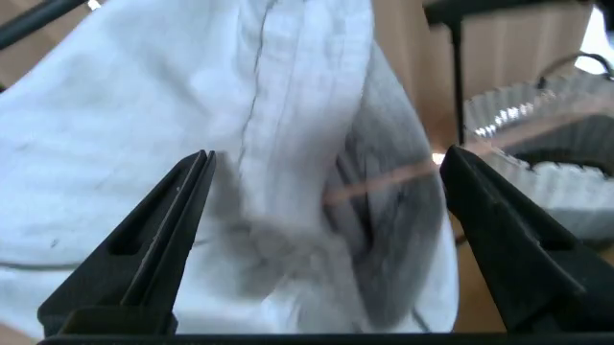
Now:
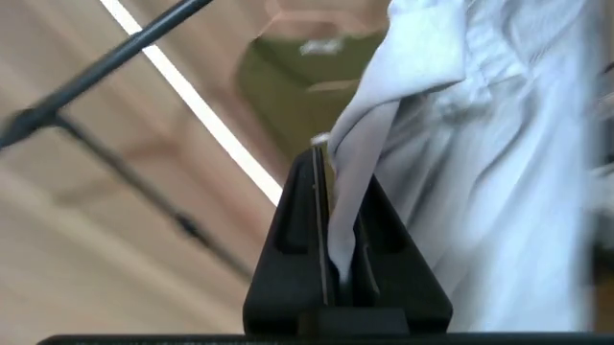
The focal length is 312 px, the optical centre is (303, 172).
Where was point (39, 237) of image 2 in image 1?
out of view
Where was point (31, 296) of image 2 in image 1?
out of view
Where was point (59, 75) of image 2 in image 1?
out of view
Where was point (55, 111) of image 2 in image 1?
out of view
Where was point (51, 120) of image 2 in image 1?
out of view
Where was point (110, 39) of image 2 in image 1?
out of view
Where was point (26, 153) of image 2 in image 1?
out of view
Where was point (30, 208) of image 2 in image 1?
out of view
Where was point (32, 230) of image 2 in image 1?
out of view
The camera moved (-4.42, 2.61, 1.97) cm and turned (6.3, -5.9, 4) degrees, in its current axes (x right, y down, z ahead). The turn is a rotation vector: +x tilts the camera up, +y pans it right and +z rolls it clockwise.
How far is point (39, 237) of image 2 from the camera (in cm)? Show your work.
Match in image 1: out of view, so can't triangulate
Estimated depth: about 70.3 cm
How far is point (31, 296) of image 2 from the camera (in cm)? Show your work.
Match in image 1: out of view, so can't triangulate
Estimated depth: about 78.3 cm
